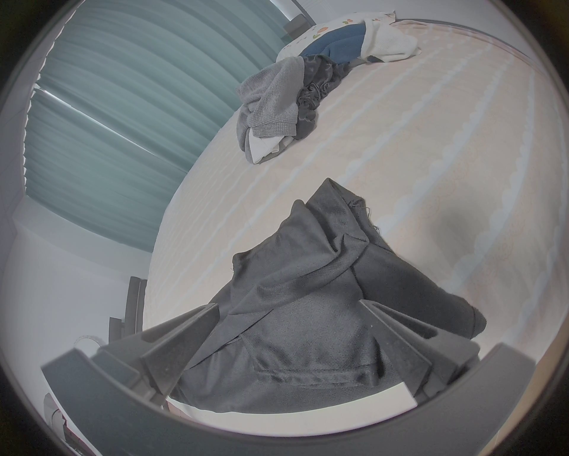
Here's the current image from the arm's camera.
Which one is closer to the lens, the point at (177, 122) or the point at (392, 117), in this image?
Should be the point at (392, 117).
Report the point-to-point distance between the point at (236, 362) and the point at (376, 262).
About 222 millimetres apart.
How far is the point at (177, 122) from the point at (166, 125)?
It's about 106 millimetres.
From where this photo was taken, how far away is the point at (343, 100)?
Maybe 233 millimetres.
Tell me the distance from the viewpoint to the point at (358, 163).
Roughly 171 millimetres from the viewpoint.
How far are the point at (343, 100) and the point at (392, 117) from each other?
roughly 126 millimetres
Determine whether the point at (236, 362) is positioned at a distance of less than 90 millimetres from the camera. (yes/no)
no
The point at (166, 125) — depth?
Somewhere near 981 millimetres.
